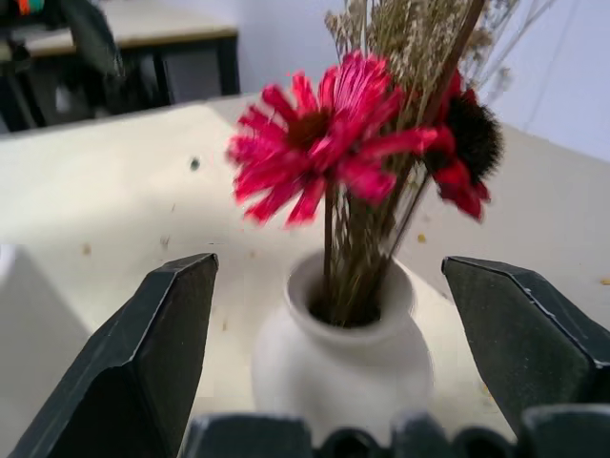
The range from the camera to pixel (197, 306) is 8.7 cm.
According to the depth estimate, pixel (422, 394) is 16.3 cm from the camera.
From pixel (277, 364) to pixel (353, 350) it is 3.4 cm.
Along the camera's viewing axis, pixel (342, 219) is 13.7 cm out.
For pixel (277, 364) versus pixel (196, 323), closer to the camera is pixel (196, 323).
